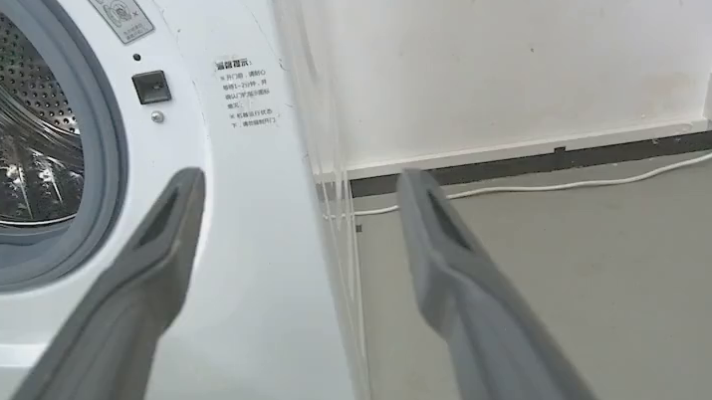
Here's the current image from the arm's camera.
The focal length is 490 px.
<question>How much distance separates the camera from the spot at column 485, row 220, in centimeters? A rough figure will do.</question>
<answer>approx. 89 centimeters</answer>
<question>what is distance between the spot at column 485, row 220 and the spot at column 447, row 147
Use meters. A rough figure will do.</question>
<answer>approx. 0.16 meters</answer>
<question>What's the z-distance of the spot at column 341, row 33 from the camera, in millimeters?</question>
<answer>approx. 846 millimeters</answer>
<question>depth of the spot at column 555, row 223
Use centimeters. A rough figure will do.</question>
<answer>approx. 87 centimeters</answer>
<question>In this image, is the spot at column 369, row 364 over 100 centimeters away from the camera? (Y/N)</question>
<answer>N</answer>
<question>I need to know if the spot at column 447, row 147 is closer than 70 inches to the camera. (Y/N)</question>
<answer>Y</answer>
